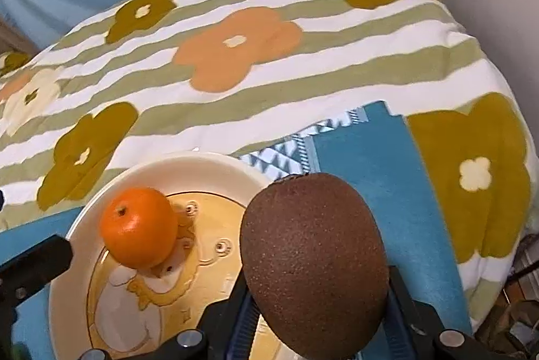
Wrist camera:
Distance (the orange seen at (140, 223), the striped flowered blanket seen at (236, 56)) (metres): 0.539
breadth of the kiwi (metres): 0.044
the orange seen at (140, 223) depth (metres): 0.188
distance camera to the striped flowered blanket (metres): 0.633
